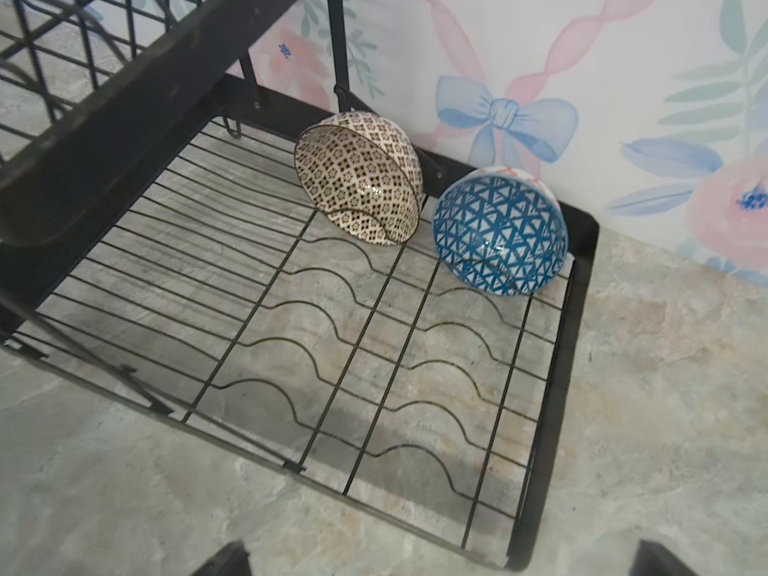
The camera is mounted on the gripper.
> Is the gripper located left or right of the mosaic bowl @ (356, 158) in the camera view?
Right.
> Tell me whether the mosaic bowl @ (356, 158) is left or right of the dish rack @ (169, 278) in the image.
Right.
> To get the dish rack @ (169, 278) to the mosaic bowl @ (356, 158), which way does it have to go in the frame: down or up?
Up.
